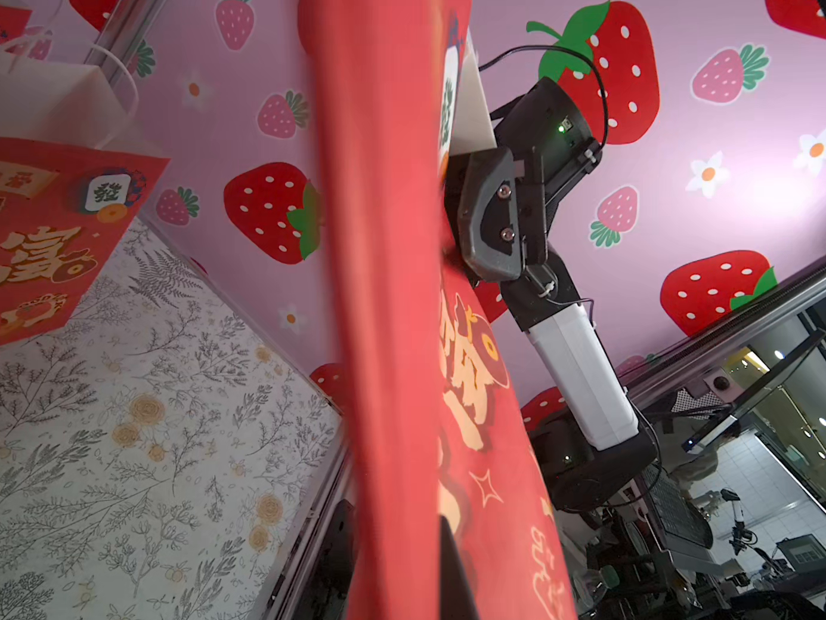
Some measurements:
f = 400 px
- What is the fingertip distance to the bag @ [5, 209]?
[1] 41 cm [2] 21 cm
- 1
